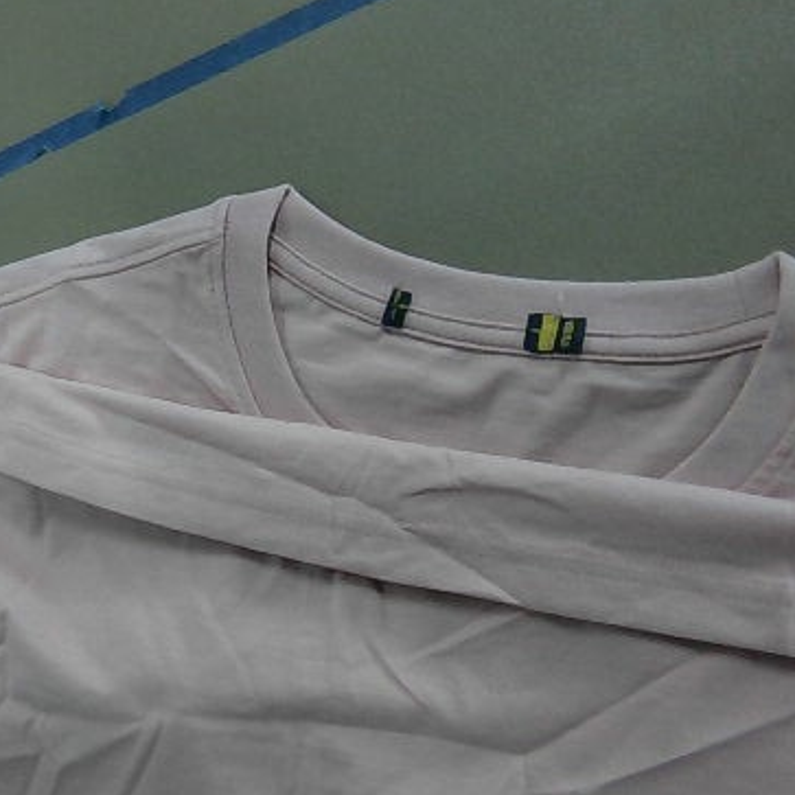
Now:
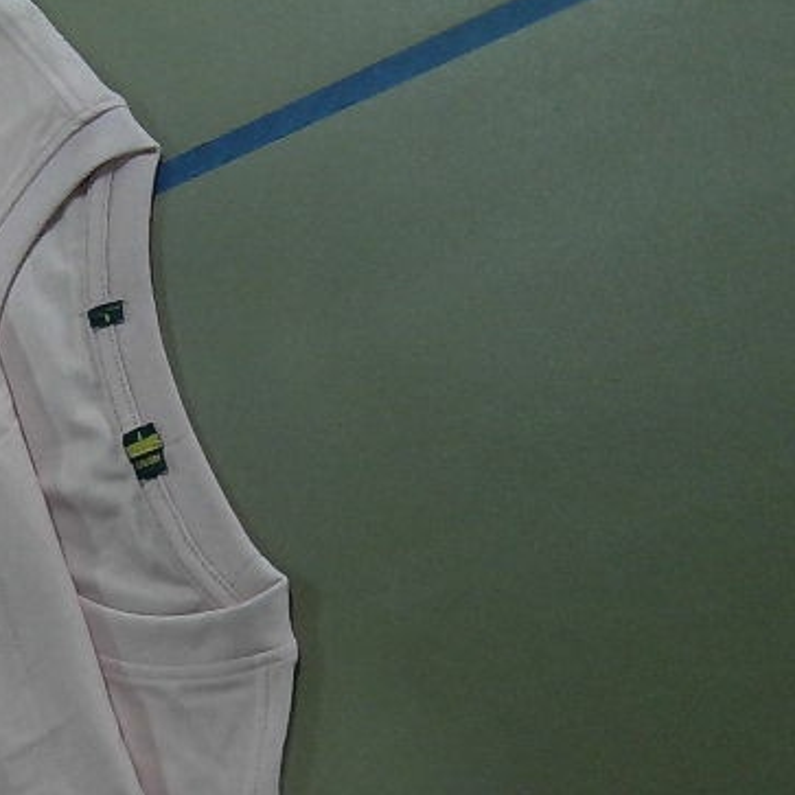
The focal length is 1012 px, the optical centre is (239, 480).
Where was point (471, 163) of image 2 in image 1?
[557, 25]
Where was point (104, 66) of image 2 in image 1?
out of view
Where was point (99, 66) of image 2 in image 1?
out of view
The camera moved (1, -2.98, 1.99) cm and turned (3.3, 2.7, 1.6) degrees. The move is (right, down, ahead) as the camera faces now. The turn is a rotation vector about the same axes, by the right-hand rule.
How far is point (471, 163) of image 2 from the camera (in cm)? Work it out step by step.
Match in image 1: (557, 25)
Lens distortion: small
Corrected for the turn = (557, 25) rotated by (-3.3, -2.7, -1.6) degrees = (487, 91)
Disparity in y = 91 − 163 = -72 px
Pixels from centre = 91 − 480 = -389 px
Depth = (focal length × move down − pixels from centre × move ahead) ÷ disparity = (1012 × (-2.98) − (-389) × 1.99) ÷ (-72) = (-3015.76 − (-774.11)) ÷ (-72) = -2241.65 ÷ (-72) = 31.1 cm
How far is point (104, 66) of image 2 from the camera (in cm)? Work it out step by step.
Match in image 1: out of view, so can't triangulate
Estimated depth ≈ 35.6 cm
